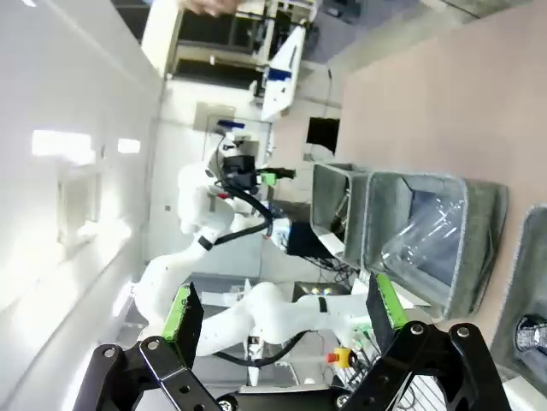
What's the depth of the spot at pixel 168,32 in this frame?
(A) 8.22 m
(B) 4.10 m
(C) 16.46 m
B
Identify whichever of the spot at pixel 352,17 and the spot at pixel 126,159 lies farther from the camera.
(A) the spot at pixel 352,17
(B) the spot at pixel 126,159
B
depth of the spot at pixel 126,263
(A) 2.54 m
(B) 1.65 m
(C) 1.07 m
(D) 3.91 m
D
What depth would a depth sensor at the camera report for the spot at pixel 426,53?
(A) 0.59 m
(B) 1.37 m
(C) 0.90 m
A
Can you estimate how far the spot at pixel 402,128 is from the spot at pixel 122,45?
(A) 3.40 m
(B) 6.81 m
A
